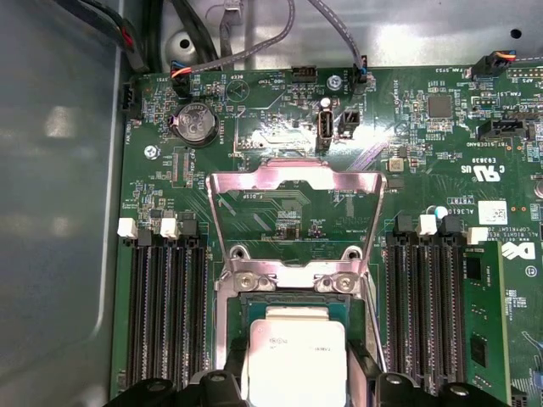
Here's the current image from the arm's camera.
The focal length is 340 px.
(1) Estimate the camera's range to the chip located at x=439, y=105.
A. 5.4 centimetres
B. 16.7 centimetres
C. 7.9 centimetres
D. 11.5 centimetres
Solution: B.
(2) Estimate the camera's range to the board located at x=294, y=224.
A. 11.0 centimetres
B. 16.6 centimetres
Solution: B.
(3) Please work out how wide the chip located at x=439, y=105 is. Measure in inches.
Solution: 0.5 inches
